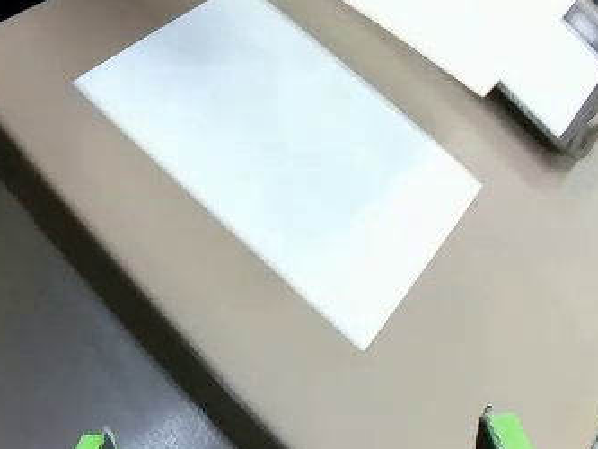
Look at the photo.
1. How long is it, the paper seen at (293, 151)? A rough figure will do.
12 inches
